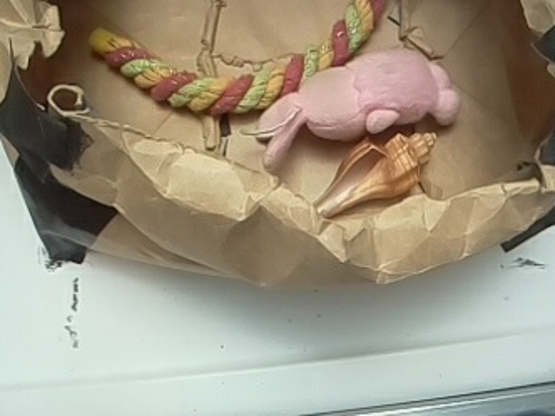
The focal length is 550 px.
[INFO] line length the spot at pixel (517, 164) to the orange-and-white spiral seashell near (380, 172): 7.7 centimeters
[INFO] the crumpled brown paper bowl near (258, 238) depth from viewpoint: 18.9 centimeters
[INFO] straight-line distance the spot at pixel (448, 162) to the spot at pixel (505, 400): 12.6 centimeters
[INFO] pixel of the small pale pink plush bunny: (365, 97)
